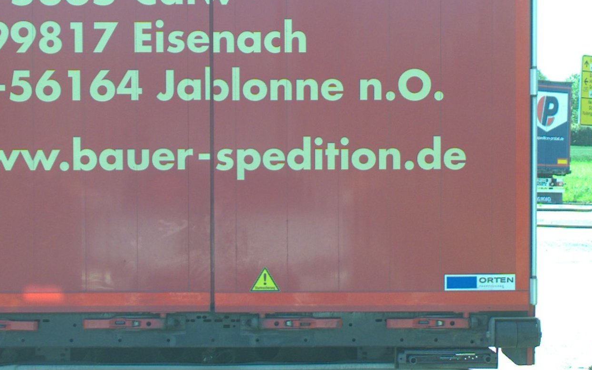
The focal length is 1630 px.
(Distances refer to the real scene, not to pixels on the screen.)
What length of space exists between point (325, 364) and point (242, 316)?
230cm

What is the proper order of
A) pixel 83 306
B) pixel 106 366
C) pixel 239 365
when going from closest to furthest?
pixel 83 306 → pixel 106 366 → pixel 239 365

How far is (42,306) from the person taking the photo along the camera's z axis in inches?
247

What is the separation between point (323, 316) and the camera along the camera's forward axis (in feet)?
20.7

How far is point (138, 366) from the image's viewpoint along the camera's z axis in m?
8.47

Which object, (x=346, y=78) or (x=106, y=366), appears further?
(x=106, y=366)

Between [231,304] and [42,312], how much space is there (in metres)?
0.73

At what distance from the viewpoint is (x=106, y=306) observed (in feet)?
20.7

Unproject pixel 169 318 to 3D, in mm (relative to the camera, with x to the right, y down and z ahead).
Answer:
(-499, 527, 6428)

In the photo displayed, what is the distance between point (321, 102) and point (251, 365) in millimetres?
2377

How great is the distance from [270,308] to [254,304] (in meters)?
0.07

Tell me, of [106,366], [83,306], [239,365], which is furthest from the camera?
[239,365]

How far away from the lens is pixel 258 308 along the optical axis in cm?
631

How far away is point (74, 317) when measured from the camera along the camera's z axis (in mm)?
6317

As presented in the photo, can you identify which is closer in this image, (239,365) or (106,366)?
(106,366)

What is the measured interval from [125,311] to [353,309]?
882 mm

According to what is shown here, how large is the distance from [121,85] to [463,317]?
5.24ft

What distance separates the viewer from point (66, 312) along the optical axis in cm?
627

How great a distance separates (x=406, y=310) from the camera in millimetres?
6307

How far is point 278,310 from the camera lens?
6302mm

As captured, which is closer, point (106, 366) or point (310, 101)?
point (310, 101)

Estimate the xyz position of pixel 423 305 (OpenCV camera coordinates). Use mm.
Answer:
(496, 464, 6331)

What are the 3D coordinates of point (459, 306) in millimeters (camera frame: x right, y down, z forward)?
(636, 467, 6334)
